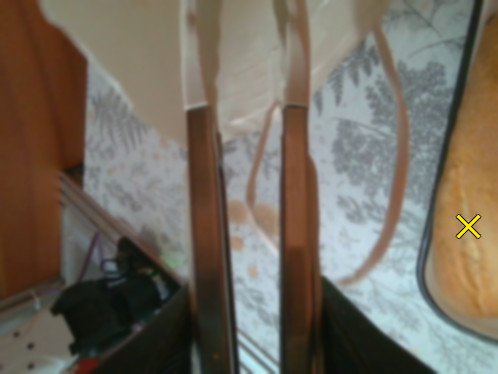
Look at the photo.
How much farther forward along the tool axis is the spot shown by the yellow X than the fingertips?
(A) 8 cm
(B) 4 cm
(A)
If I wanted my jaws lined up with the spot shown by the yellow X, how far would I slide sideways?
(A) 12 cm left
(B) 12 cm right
(B)
